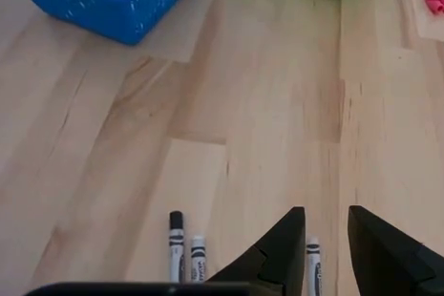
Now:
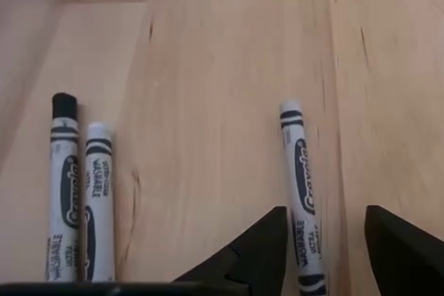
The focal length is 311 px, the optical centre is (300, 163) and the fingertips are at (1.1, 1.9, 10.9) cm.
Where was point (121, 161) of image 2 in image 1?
[210, 261]
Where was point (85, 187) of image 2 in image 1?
[191, 278]
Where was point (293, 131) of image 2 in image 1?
[314, 257]
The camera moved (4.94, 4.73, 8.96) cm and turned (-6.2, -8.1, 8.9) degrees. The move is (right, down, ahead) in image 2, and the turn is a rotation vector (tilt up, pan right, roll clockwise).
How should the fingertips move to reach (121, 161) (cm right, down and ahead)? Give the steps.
Match in image 1: (210, 261)
Lens distortion: small
Without the rotation = (210, 261) rotated by (6.2, 8.1, -8.9) degrees = (270, 232)
Shift in x = 270 − 121 = 149 px
Pixels from centre = 270 − 300 = -30 px
Depth = (focal length × move right − pixels from centre × move ahead) / shift = (311 × 4.94 − (-30) × 8.96) / 149 = (1536.34 − (-268.8)) / 149 = 1805.14 / 149 = 12.1 cm
Right of the camera = (x − centre x) × depth / focal length = (121 − 300) × 12.1 / 311 = -7.0 cm
Down from the camera = (y − centre y) × depth / focal length = (161 − 163) × 12.1 / 311 = -0.1 cm
From the fingertips = (right, down, depth) − fingertips = (-7.0, -0.1, 12.1) − (1.1, 1.9, 10.9) = (-8.1, -2.0, 1.2) cm
Between the fingers? no
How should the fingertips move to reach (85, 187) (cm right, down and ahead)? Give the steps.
Match in image 1: (191, 278)
Lens distortion: small
Without the rotation = (191, 278) rotated by (6.2, 8.1, -8.9) degrees = (256, 249)
Shift in x = 256 − 85 = 171 px
Pixels from centre = 256 − 300 = -44 px
Depth = (focal length × move right − pixels from centre × move ahead) / shift = (311 × 4.94 − (-44) × 8.96) / 171 = (1536.34 − (-394.24)) / 171 = 1930.58 / 171 = 11.3 cm
Right of the camera = (x − centre x) × depth / focal length = (85 − 300) × 11.3 / 311 = -7.8 cm
Down from the camera = (y − centre y) × depth / focal length = (187 − 163) × 11.3 / 311 = 0.9 cm
From the fingertips = (right, down, depth) − fingertips = (-7.8, 0.9, 11.3) − (1.1, 1.9, 10.9) = (-8.9, -1.0, 0.4) cm
Between the fingers? no
